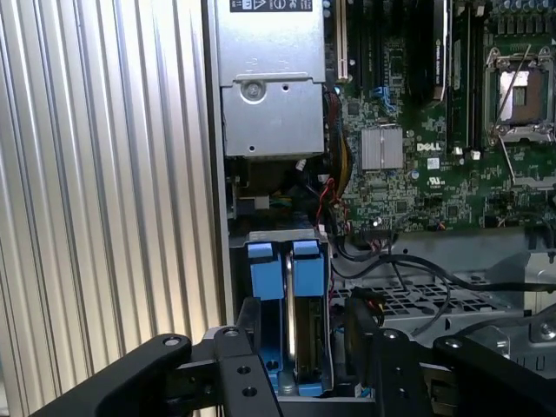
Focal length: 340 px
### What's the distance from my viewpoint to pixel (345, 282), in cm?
39.2 cm.

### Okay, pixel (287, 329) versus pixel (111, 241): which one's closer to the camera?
Pixel (287, 329).

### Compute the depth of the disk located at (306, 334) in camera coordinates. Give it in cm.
24.9 cm.

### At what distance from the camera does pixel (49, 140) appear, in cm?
36.7 cm.

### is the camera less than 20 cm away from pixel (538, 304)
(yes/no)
No.

